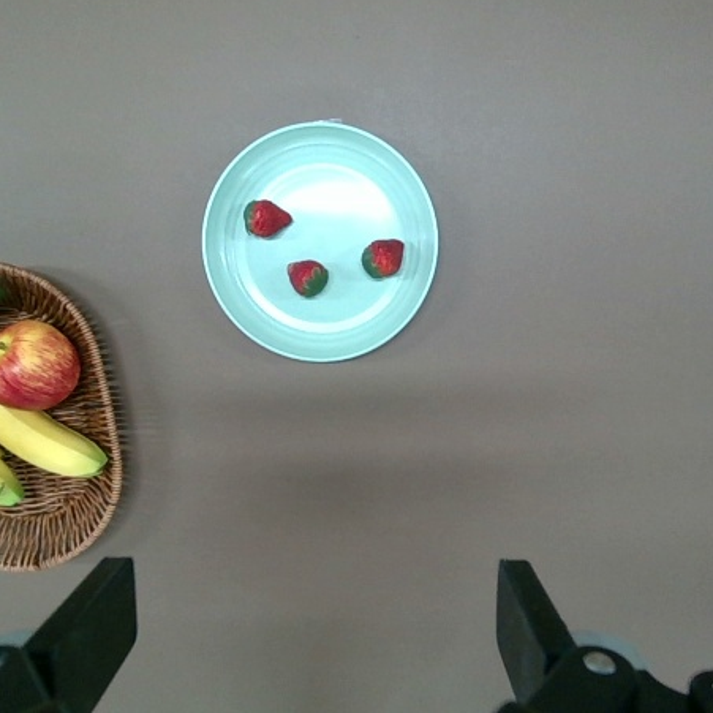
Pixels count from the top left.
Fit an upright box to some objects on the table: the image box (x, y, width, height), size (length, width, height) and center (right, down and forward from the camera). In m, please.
light blue plate: [202, 122, 236, 240], [0.195, 0.194, 0.016], [-0.031, -0.096, 0.524] m

